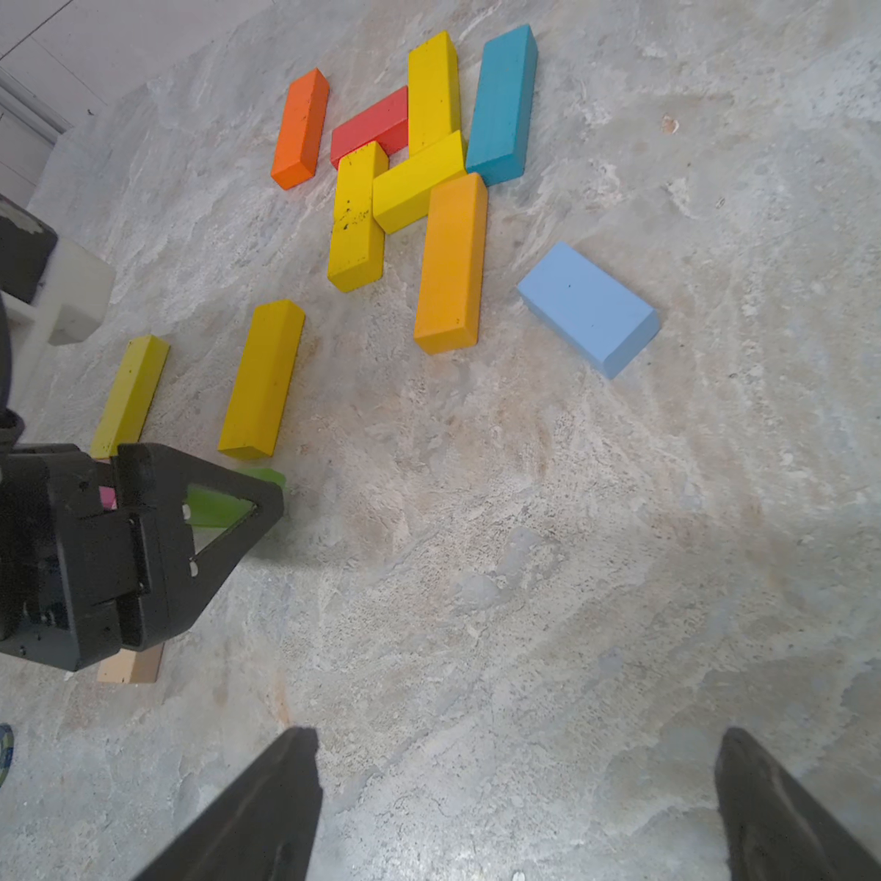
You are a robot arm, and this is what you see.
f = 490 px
The estimated width of the light-blue block at (603, 319) is 0.03 m.
Along the camera's viewing axis, the light-blue block at (603, 319) is 0.20 m out.
